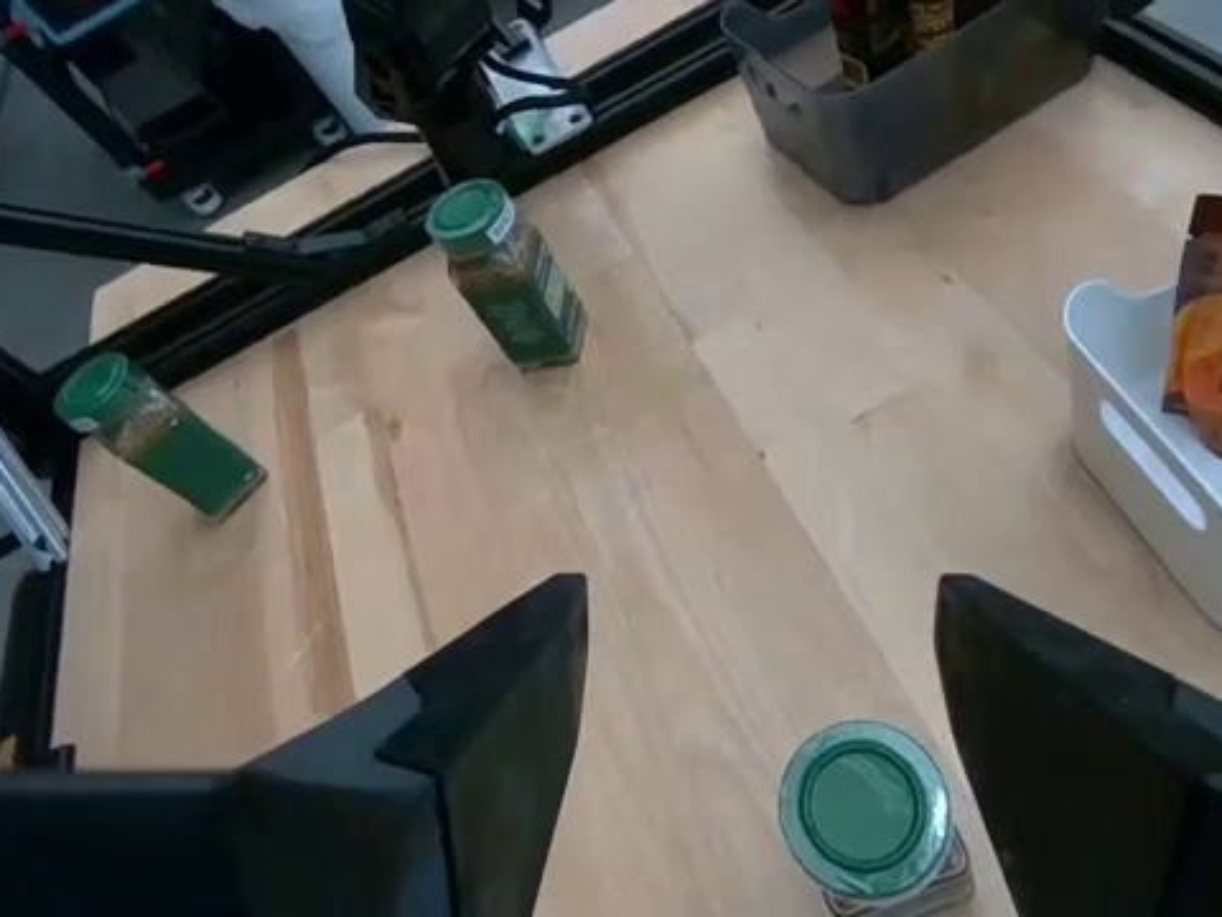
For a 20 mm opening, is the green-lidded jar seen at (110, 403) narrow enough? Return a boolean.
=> false
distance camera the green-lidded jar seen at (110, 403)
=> 429 mm
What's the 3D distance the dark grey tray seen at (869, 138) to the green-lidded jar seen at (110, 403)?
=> 424 mm
